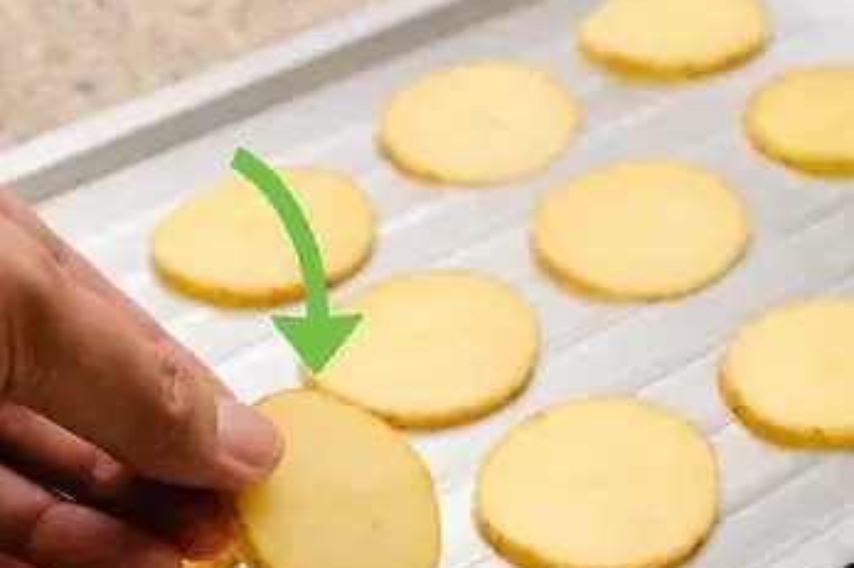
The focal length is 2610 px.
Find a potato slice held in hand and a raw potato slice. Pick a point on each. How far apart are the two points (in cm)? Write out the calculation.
Potato slice held in hand: pixel (340, 515), depth ≈ 54.4 cm
Raw potato slice: pixel (599, 493), depth ≈ 58.8 cm
Difference in the image plane ≈ 5.9 cm
Depth difference = 58.8 - 54.4 = 4.4 cm
Distance = √(difference in the image plane² + depth difference²) = √(5.9² + 4.4²) = 7.4 cm
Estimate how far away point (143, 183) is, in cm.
69.6
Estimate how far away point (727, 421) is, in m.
0.614
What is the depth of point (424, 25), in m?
0.742
